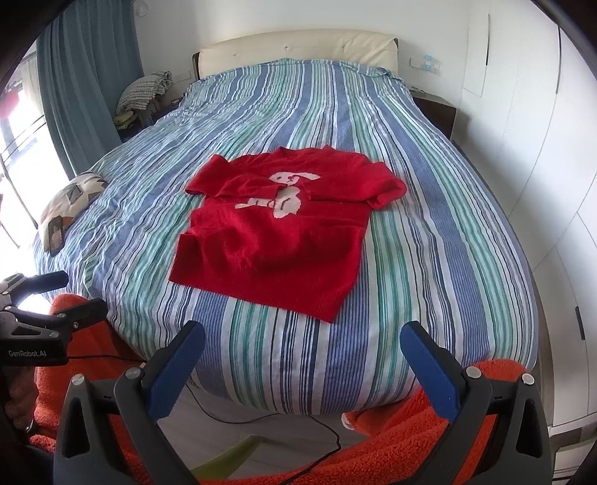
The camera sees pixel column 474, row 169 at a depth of 48.3 in.
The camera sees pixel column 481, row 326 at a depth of 10.2 in.
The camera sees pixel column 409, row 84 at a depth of 50.8 in.
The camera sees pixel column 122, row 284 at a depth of 13.6 in.
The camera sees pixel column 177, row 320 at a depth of 12.1 in.
